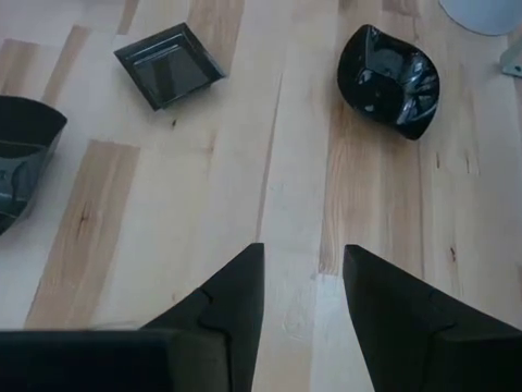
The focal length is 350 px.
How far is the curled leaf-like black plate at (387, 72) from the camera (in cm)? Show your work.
True size ≈ 8.4 cm
Edges: (341, 55), (436, 105)
Size in the image = √((436 - 341)² + (105 - 55)²) = 107 px
Distance from the camera = focal length · true size / size in the image = 350 · 8.4 / 107 = 27.5 cm
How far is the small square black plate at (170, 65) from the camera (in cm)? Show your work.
True size ≈ 6.0 cm
Edges: (135, 81), (203, 48)
Size in the image = √((203 - 135)² + (81 - 48)²) = 76 px
Distance from the camera = focal length · true size / size in the image = 350 · 6.0 / 76 = 27.6 cm
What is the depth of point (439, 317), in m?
0.063
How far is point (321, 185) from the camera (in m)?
0.269
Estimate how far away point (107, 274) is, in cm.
22.7
